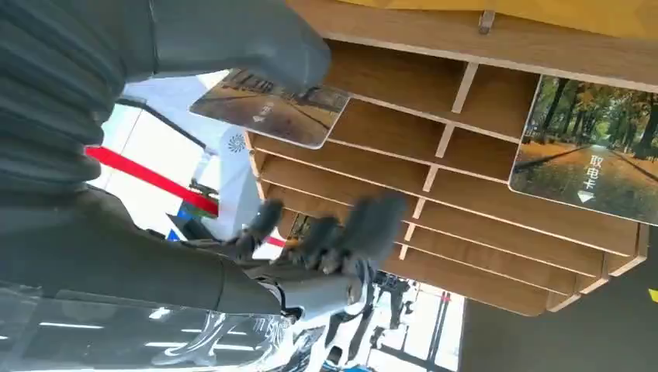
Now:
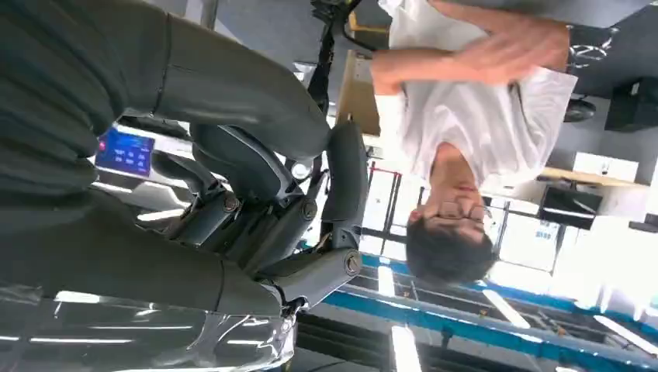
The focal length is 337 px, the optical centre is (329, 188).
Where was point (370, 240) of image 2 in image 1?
[411, 369]
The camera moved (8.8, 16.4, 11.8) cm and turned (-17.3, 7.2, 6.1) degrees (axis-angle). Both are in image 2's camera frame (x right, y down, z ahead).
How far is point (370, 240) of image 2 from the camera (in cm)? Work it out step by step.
Match in image 1: (411, 369)
Lens distortion: small
Without the rotation = (411, 369) rotated by (17.3, -7.2, -6.1) degrees = (373, 245)
Shift in y = 245 - 240 = 5 px, too small to triangulate
Depth ≈ 821.4 cm
